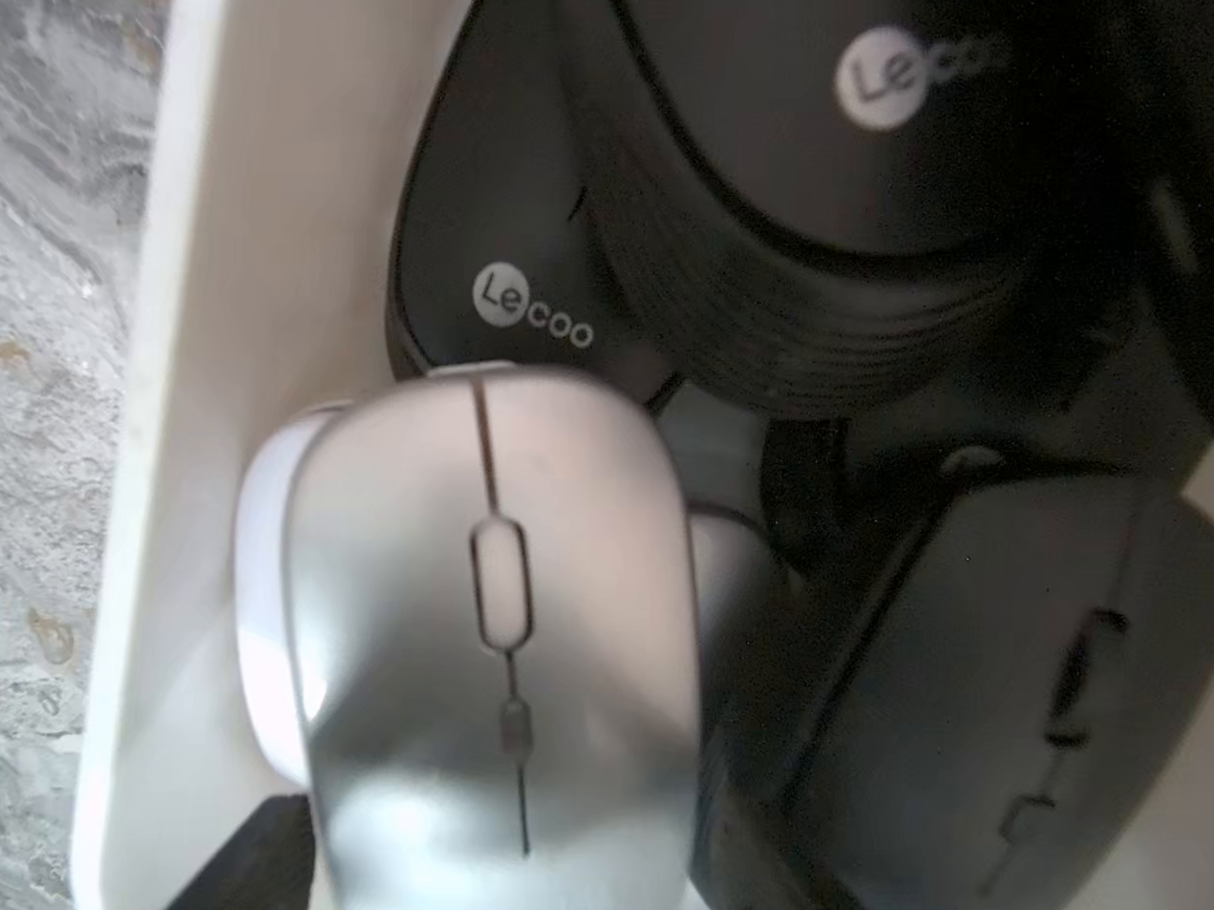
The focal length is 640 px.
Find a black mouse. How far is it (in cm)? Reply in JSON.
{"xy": [990, 667], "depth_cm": 8.1}
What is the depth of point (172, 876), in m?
0.114
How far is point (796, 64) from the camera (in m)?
0.067
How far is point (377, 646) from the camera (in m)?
0.087
